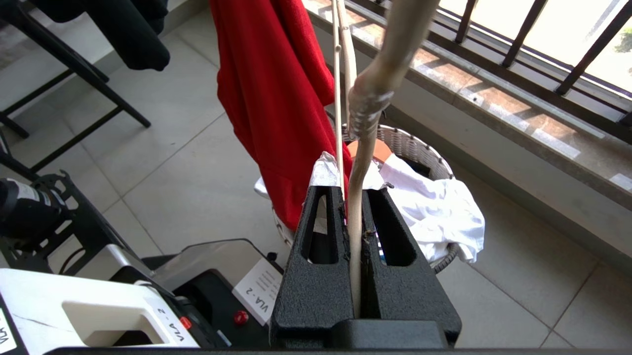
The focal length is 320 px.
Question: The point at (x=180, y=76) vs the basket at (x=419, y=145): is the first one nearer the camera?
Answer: No.

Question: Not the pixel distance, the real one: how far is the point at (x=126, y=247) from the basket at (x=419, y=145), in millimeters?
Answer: ~604 mm.

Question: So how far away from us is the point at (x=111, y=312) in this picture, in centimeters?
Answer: ~38.9 cm.

